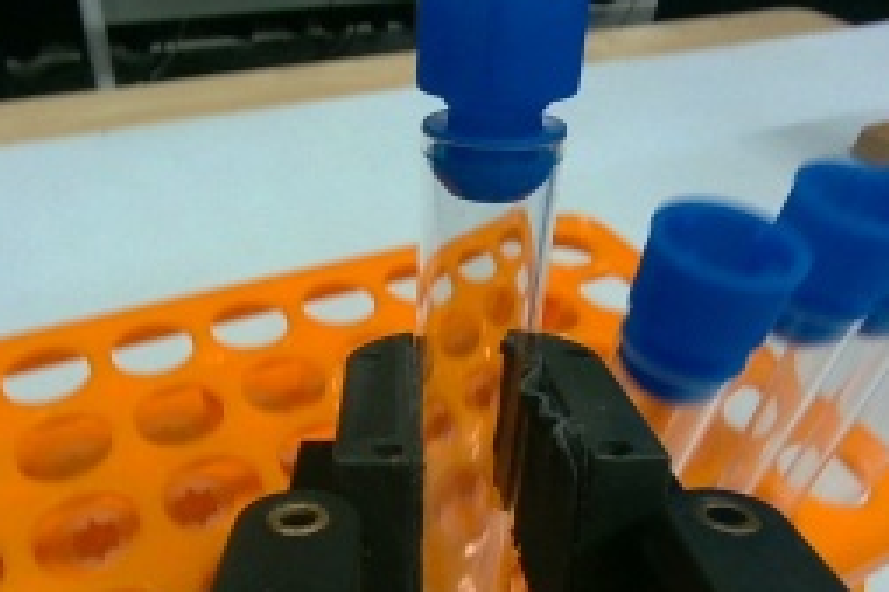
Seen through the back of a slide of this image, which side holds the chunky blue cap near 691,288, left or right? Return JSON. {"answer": "left"}
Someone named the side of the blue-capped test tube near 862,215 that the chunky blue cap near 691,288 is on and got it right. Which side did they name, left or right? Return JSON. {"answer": "left"}
